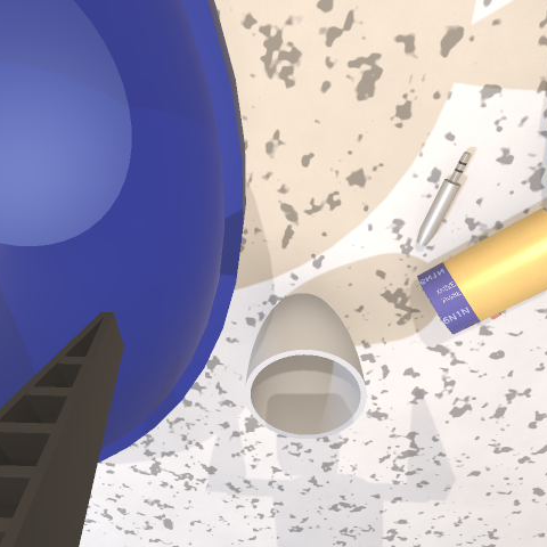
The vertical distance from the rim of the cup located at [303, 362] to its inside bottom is 5 centimetres.
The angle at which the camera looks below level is 60 degrees.
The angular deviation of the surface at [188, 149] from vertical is 37 degrees.
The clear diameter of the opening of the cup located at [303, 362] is 5 centimetres.
